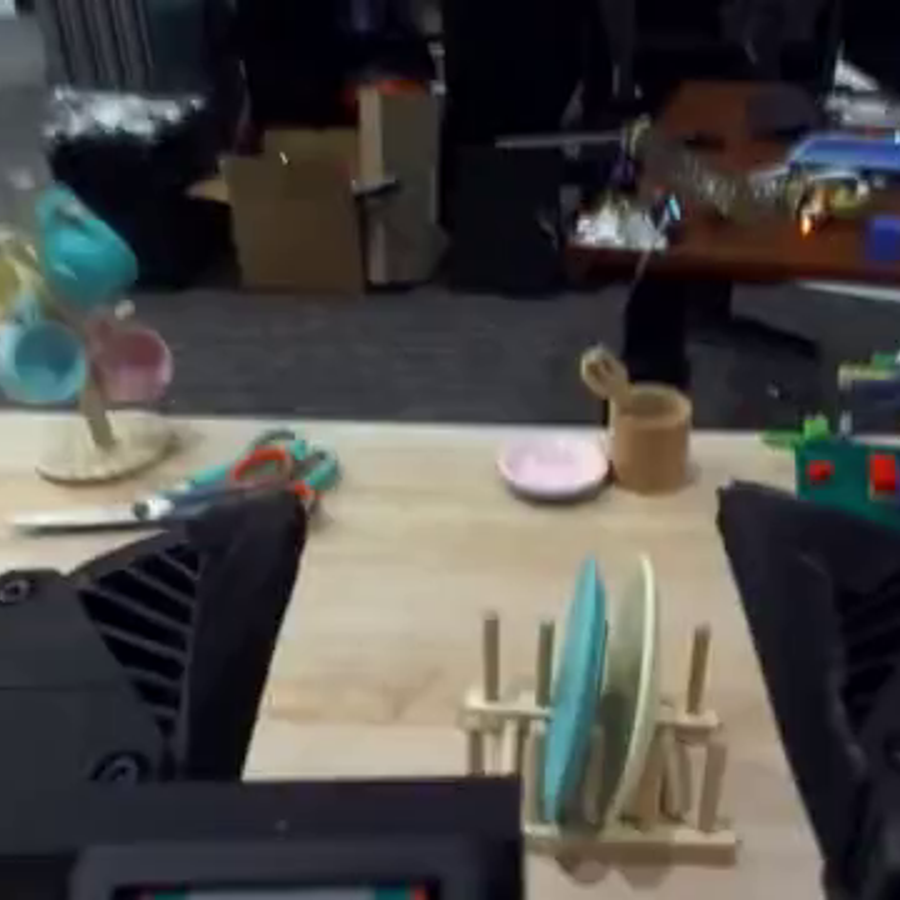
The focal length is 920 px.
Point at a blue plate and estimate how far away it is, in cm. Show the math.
Position in the image: (576, 696)
Endpoints: (553, 822), (598, 573)
Apparent span = √((598 − 553)² + (822 − 573)²) = 253 px
Actual span ≈ 10.2 cm
Depth = focal length × actual span / apparent span = 920 × 10.2 / 253 = 37.1 cm
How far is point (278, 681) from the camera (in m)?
0.499
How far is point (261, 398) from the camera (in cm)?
266.5
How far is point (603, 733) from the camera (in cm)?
42.0
